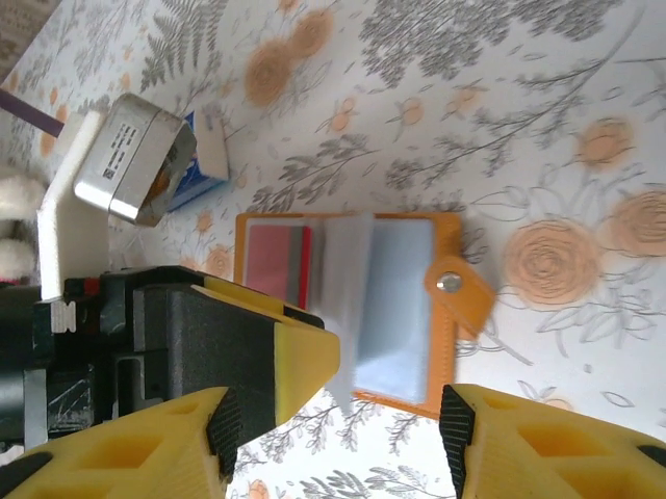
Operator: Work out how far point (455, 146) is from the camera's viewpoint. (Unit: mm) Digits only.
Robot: 208
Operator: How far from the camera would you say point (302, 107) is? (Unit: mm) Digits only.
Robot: 266
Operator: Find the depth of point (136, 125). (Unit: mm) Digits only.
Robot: 142
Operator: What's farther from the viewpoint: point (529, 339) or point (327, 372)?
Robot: point (529, 339)
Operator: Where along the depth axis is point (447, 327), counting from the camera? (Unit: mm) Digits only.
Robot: 198
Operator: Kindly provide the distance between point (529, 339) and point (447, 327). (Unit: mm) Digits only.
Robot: 36
